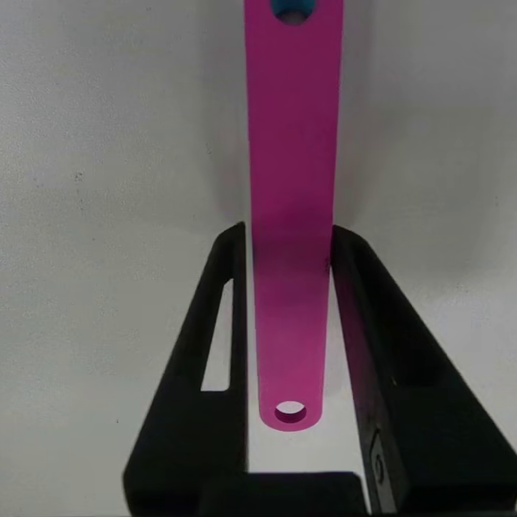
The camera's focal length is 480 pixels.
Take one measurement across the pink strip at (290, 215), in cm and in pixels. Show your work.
Real size ≈ 1.8 cm
Opposite edges: (252, 215), (332, 215)
Apparent size = 332 − 252 = 80 px
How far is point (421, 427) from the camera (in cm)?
7.0
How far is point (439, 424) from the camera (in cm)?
7.0
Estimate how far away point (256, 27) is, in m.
0.088
